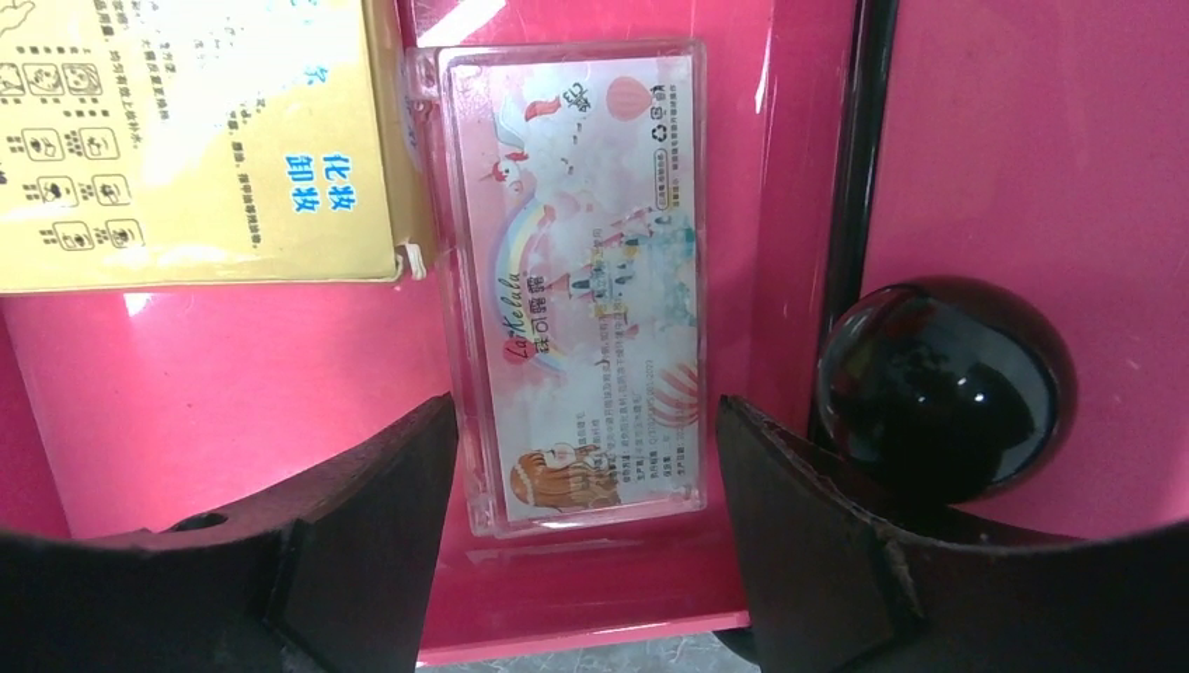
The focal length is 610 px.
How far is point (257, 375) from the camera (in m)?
0.141
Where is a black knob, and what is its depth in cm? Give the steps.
Pixel: (947, 386)
Endpoints: (861, 469), (1028, 302)
Apparent size = √((1028 − 861)² + (469 − 302)²) = 236 px
Actual size ≈ 3.4 cm
Distance from the camera = focal length × actual size ÷ apparent size = 610 × 3.4 ÷ 236 = 8.8 cm
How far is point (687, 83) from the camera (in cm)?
12.8
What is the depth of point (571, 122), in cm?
12.7
